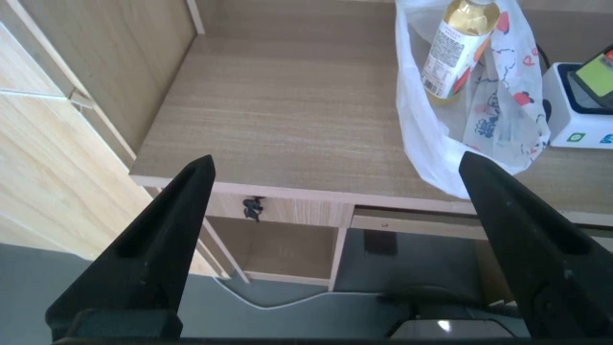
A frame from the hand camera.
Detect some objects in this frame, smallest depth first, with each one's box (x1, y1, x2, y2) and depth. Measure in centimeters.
1. clear beverage bottle: [421, 0, 500, 105], 40.2 cm
2. white plastic bag: [396, 0, 550, 198], 46.4 cm

